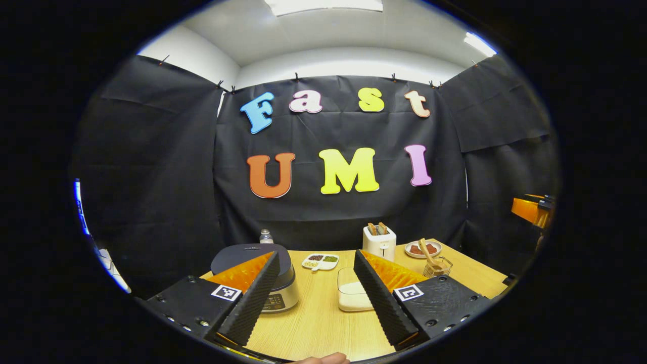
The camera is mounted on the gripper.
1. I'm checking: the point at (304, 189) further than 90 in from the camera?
no
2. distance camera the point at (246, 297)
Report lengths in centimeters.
roughly 6.2 cm
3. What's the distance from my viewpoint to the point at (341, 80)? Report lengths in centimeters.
roughly 96.0 cm
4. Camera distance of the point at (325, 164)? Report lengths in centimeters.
roughly 92.5 cm
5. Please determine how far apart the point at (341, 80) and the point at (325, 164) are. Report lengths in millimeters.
roughly 753 mm
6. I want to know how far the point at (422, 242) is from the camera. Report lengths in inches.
roughly 17.5 in
